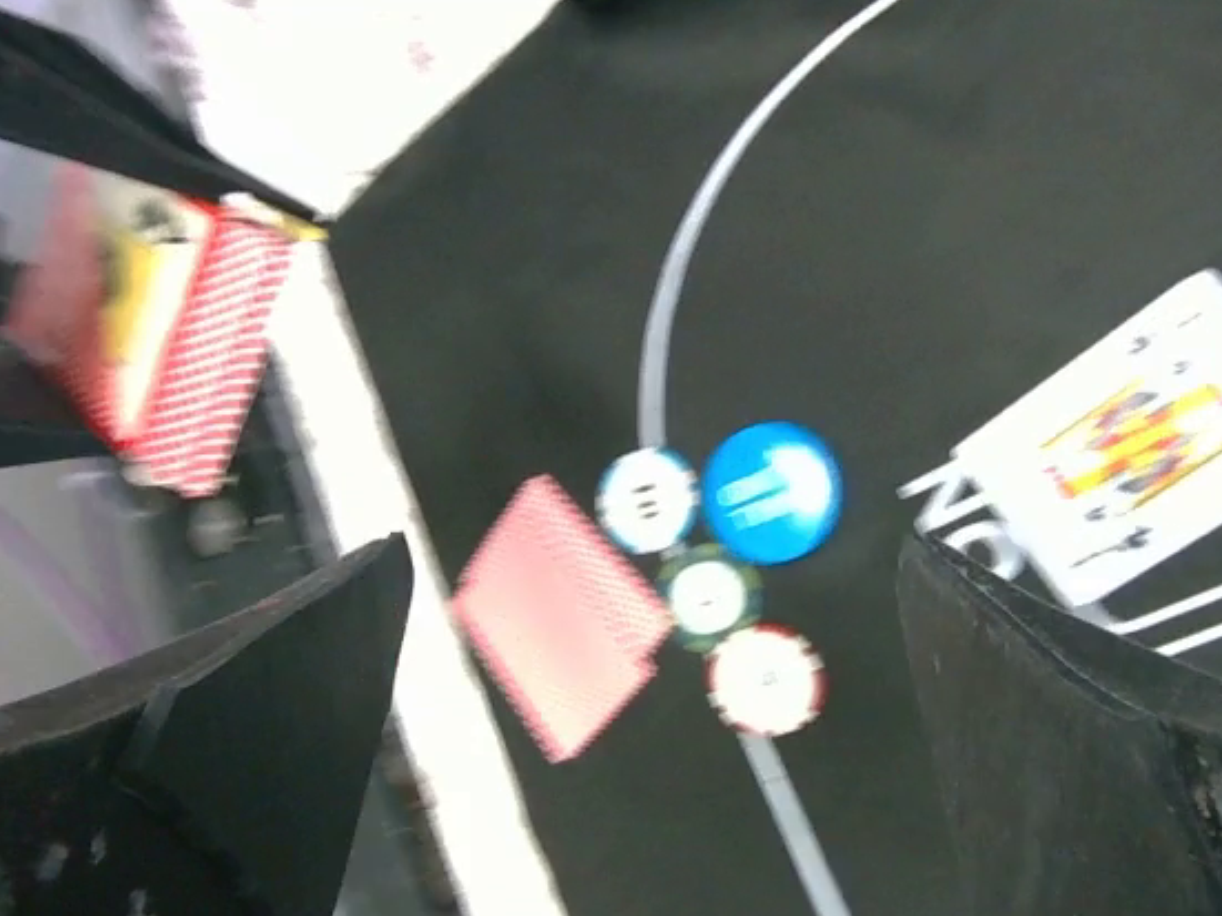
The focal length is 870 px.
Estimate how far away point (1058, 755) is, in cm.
8.8
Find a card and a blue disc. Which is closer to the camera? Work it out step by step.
Card: at (1187, 415), depth ≈ 25.5 cm
Blue disc: at (775, 475), depth ≈ 31.3 cm
Comparison: 25.5 < 31.3
Closer: card
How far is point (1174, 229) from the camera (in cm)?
25.7
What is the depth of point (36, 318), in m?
0.243
